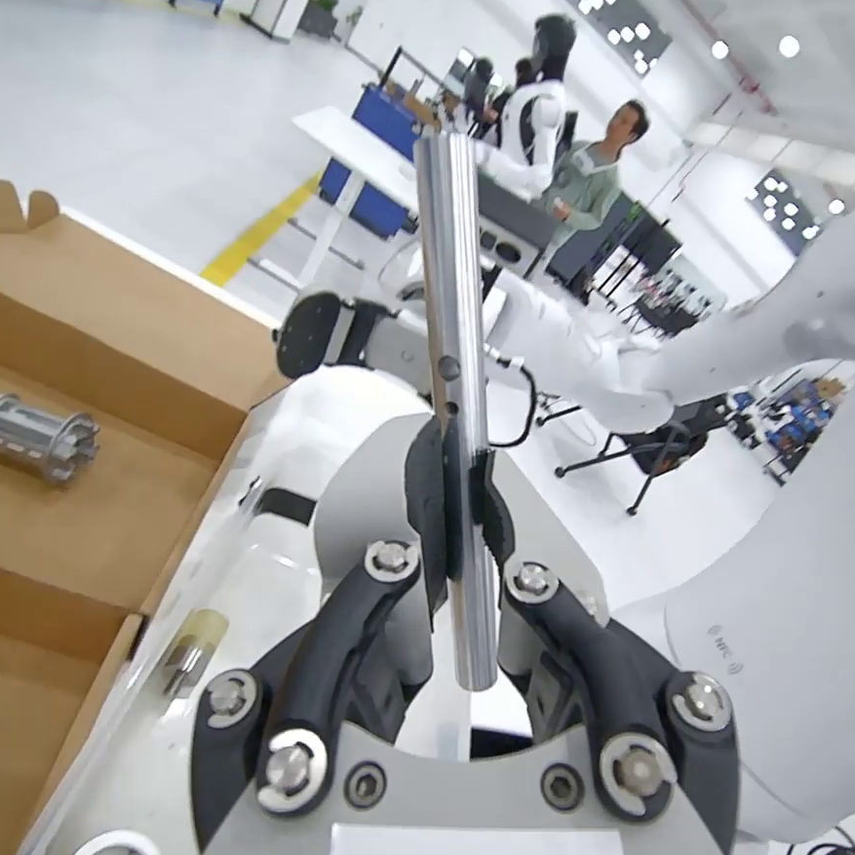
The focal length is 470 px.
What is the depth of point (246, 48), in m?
4.465
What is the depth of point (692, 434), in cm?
241.3
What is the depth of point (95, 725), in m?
0.195
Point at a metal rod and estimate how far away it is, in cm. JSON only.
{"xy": [443, 156], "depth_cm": 10.8}
